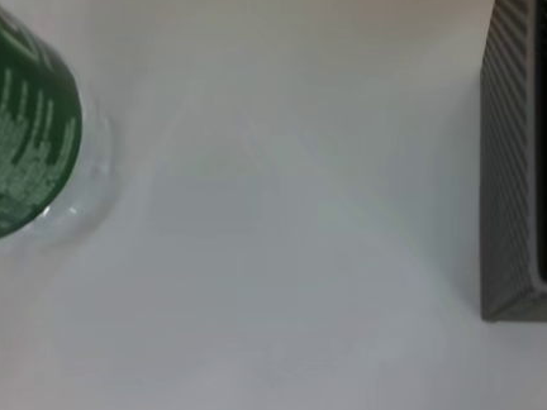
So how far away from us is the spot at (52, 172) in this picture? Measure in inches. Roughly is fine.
7 inches.
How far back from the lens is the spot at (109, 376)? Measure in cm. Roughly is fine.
21 centimeters.
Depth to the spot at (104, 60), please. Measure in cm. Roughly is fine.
23 centimeters.
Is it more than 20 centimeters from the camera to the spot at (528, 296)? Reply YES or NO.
NO.
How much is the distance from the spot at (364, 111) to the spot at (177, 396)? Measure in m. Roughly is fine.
0.09 meters.
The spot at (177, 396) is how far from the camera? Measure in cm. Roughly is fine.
21 centimeters.
